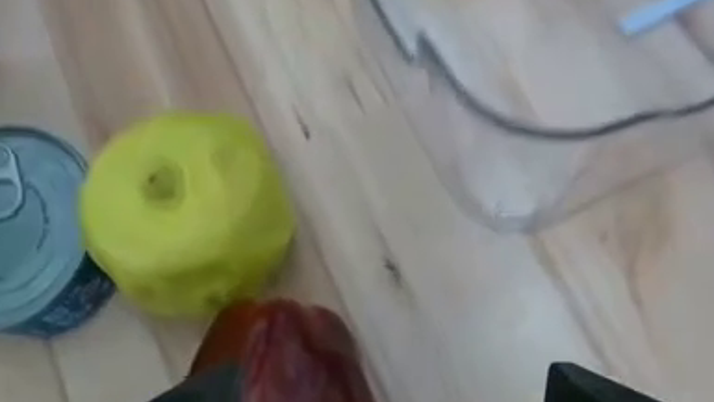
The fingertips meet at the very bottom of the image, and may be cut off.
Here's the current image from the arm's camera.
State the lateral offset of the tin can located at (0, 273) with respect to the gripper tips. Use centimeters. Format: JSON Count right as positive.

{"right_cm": -14.5}

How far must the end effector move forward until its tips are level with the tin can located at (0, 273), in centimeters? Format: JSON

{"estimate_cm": 12.9}

